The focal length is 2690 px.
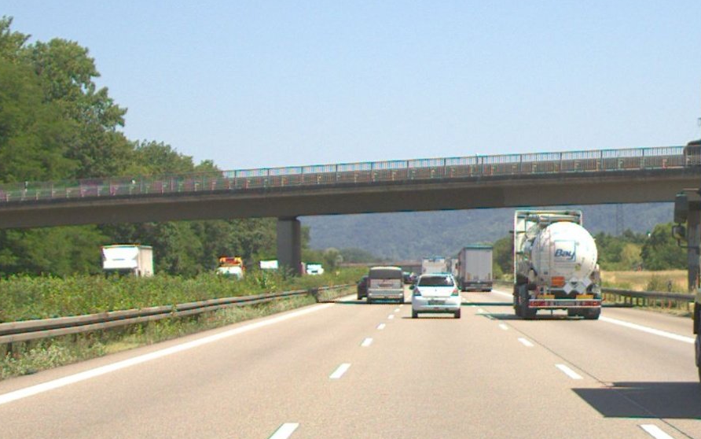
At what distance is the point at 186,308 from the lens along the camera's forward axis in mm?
64702

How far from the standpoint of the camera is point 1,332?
1531 inches

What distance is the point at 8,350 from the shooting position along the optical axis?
41320mm

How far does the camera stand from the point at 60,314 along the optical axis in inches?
1789

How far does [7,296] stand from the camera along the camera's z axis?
1655 inches

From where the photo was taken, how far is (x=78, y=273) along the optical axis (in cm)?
5623

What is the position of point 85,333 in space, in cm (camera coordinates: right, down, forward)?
(-466, 200, 4751)

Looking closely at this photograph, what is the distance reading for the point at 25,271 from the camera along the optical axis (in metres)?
51.6

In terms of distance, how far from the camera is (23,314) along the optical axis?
41633 millimetres

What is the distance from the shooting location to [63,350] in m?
42.0
